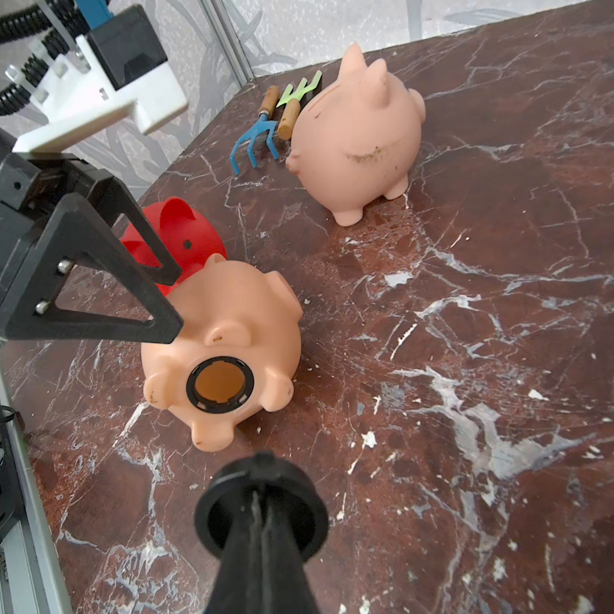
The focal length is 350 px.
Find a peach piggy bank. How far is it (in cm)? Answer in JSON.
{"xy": [358, 126], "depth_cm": 27.9}
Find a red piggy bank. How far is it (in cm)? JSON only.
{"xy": [188, 235], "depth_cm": 31.8}
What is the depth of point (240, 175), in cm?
52.0
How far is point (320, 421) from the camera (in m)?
0.247
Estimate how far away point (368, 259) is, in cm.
30.9
